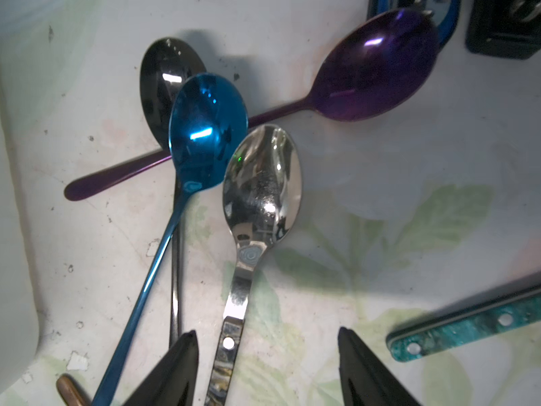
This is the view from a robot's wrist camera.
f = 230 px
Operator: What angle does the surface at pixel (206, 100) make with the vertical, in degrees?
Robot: 80
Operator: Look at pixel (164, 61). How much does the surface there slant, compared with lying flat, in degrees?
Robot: 2
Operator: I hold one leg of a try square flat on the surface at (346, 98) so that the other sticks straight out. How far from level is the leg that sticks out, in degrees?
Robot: 51
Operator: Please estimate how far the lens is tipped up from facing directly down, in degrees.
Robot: 4
